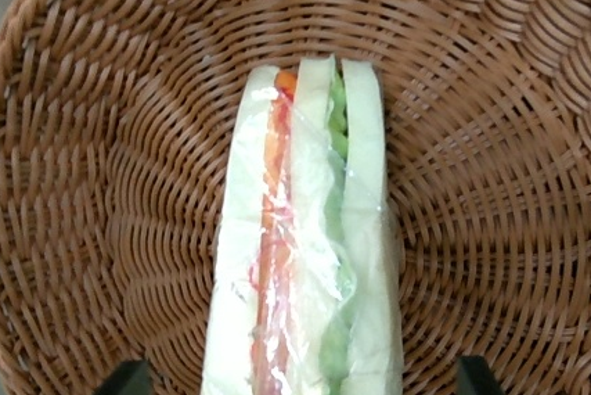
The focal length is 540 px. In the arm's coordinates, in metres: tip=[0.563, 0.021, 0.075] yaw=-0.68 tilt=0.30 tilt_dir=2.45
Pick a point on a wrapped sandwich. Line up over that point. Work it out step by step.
Wrapped sandwich: pixel (302, 300)
Going straight down, the gripper lands at: (299, 341)
Gap right in the image ≈ 0.002 m
Gap up in the image ≈ 0.015 m
Image right, in the arm's axes = (cos(yaw), sin(yaw)) = (cos(-0.68), sin(-0.68)) = (0.778, -0.629)
Image up, in the arm's axes = (-sin(yaw), cos(yaw)) = (0.629, 0.778)
Move = gap right × image right + gap up × image up = 0.002 × (0.778, -0.629) + 0.015 × (0.629, 0.778) = (0.011, 0.010) m
Target = tip + move = (0.563, 0.021) + (0.011, 0.010) = (0.574, 0.031) m
Length of the move = √(0.011² + 0.010²) = 0.015 m
Already lined up (within 0.02 m)? 0.015 < 0.02, so yes
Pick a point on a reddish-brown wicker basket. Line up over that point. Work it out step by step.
Reddish-brown wicker basket: pixel (543, 176)
Going straight down, the gripper lands at: (299, 341)
Gap right in the image ≈ 0.073 m
Gap up in the image ≈ 0.042 m
Image right, in the arm's axes = (cos(yaw), sin(yaw)) = (cos(-0.68), sin(-0.68)) = (0.778, -0.629)
Image up, in the arm's axes = (-sin(yaw), cos(yaw)) = (0.629, 0.778)
Move = gap right × image right + gap up × image up = 0.073 × (0.778, -0.629) + 0.042 × (0.629, 0.778) = (0.083, -0.013) m
Target = tip + move = (0.563, 0.021) + (0.083, -0.013) = (0.646, 0.008) m
Length of the move = √(0.083² + (-0.013)²) = 0.084 m
Already lined up (within 0.02 m)? 0.084 ≥ 0.02, so no
